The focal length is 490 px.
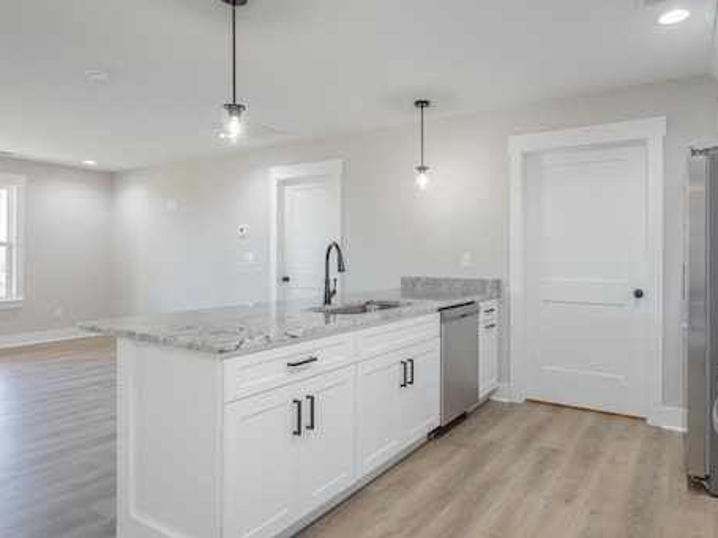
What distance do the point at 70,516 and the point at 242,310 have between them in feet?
3.93

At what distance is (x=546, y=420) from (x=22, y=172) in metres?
6.93

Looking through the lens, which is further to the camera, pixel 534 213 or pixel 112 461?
pixel 534 213

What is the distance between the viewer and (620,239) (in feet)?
11.4

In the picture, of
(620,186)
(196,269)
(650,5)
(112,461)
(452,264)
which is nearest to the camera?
(650,5)

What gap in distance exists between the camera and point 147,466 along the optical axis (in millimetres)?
1979

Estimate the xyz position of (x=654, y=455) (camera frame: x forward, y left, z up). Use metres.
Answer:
(2.78, -1.77, -1.12)

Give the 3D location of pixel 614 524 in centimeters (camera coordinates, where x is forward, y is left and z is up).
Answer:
(209, -115, -115)

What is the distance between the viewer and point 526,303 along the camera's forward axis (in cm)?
385

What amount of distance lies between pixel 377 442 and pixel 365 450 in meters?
0.12

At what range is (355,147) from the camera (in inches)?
189

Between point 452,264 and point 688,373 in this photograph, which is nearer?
point 688,373

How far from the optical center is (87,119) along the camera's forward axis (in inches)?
182

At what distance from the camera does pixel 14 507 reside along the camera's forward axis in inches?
97.4

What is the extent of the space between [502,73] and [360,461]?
2586 millimetres

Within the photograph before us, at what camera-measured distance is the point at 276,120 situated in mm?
4481

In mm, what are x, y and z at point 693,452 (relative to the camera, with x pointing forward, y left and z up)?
(2382, -1735, -949)

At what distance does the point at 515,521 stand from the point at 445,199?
2710mm

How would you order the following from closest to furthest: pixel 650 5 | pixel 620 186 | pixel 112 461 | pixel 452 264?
pixel 650 5
pixel 112 461
pixel 620 186
pixel 452 264

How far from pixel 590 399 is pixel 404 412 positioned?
1.74 meters

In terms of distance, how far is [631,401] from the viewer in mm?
3448

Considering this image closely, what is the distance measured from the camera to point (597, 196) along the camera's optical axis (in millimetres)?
3590

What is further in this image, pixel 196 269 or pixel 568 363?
pixel 196 269
